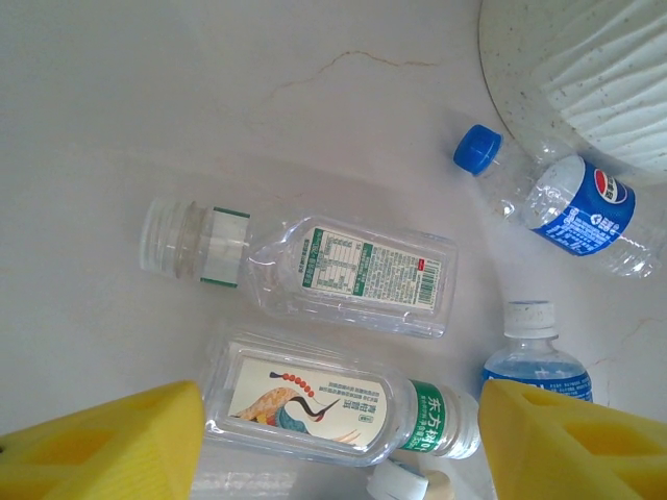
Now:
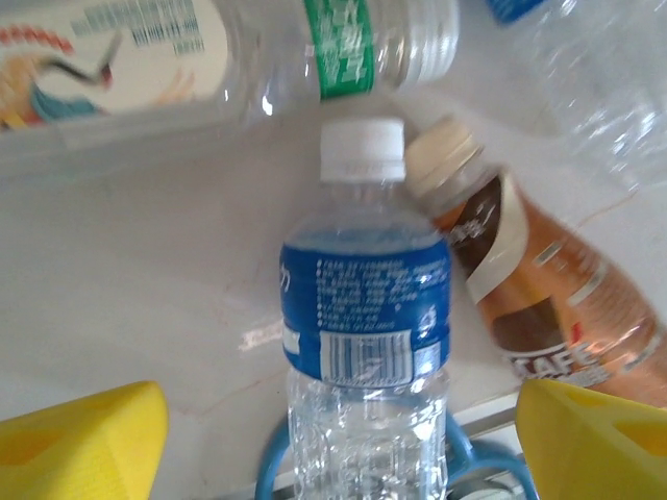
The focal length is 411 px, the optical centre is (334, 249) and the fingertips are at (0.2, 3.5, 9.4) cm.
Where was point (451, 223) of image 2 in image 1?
out of view
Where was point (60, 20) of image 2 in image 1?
[316, 382]
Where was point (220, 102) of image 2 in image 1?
[363, 451]
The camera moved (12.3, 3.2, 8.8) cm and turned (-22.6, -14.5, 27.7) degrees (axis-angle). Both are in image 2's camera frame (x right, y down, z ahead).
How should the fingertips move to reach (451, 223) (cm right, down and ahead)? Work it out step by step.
Same point in image 1: out of view, so can't triangulate
Depth ~ 15.7 cm
Right of the camera = (x - centre x) * depth / focal length = (451 - 334) * 15.7 / 411 = 4.5 cm
Down from the camera = (y - centre y) * depth / focal length = (223 - 249) * 15.7 / 411 = -1.0 cm
Offset = (right, down, depth) - fingertips = (4.5, -1.0, 15.7) - (0.2, 3.5, 9.4) = (4.3, -4.5, 6.3) cm
Between the fingers? no
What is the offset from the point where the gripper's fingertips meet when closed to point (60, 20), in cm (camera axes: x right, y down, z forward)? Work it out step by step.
Same point in image 1: (316, 382)
Lens distortion: small
Corrected for the turn = (316, 382) rotated by (22.6, 14.5, -27.7) degrees = (442, 190)
Disparity in x = 442 - 60 = 382 px
Pixels from centre = 442 - 334 = 108 px
Depth = (focal length * move right - pixels from centre * move ahead) / disparity = (411 * 12.3 - 108 * 8.8) / 382 = (5055.3 - 950.4) / 382 = 4104.9 / 382 = 10.7 cm
Right of the camera = (x - centre x) * depth / focal length = (60 - 334) * 10.7 / 411 = -7.1 cm
Down from the camera = (y - centre y) * depth / focal length = (20 - 249) * 10.7 / 411 = -6.0 cm
Offset = (right, down, depth) - fingertips = (-7.1, -6.0, 10.7) - (0.2, 3.5, 9.4) = (-7.3, -9.5, 1.3) cm
Between the fingers? no
